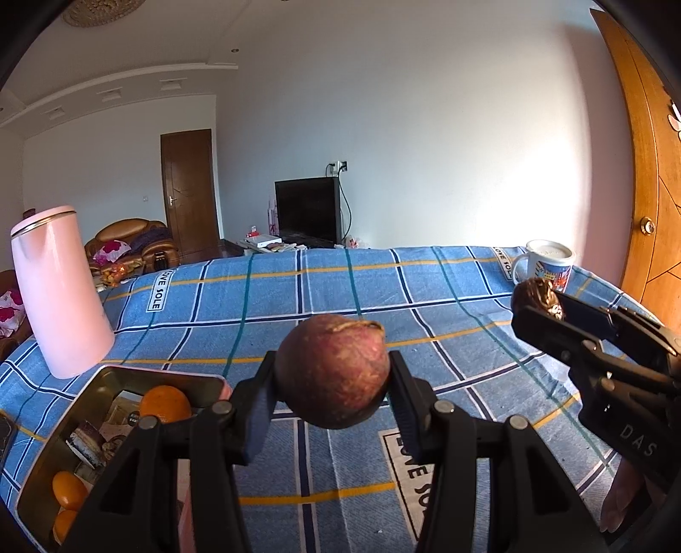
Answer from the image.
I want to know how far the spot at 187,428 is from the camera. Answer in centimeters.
approximately 7 cm
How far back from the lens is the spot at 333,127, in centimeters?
approximately 157 cm
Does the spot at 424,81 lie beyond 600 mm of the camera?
yep
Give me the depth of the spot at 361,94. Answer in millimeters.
approximately 1292 mm
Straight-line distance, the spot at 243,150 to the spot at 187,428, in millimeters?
approximately 3409 mm
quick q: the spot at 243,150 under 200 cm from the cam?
nope
